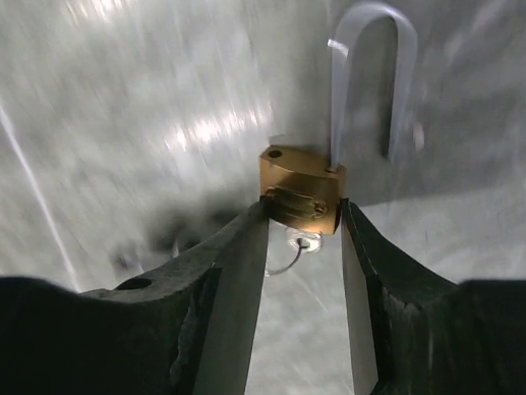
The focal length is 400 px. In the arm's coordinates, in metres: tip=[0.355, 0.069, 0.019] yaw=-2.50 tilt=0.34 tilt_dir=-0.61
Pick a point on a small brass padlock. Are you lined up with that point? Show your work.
Small brass padlock: pixel (302, 191)
Where the gripper would land: (303, 208)
Gap right in the image ≈ 0.001 m
Gap up in the image ≈ 0.010 m
Image right, in the arm's axes = (cos(yaw), sin(yaw)) = (cos(-2.50), sin(-2.50)) = (-0.801, -0.598)
Image up, in the arm's axes = (-sin(yaw), cos(yaw)) = (0.598, -0.801)
Move = gap right × image right + gap up × image up = 0.001 × (-0.801, -0.598) + 0.010 × (0.598, -0.801) = (0.005, -0.009) m
Target = tip + move = (0.355, 0.069) + (0.005, -0.009) = (0.360, 0.060) m
Distance to move = √(0.005² + (-0.009)²) = 0.010 m
Lined up (within 0.02 m)? 0.010 < 0.02, so yes
